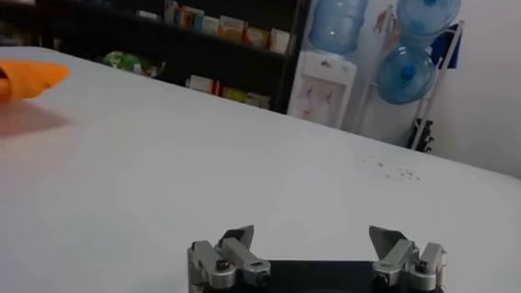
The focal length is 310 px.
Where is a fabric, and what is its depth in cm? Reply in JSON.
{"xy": [28, 76], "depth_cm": 37.4}
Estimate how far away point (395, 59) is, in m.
1.444
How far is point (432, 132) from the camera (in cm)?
190.1
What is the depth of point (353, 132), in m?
1.914
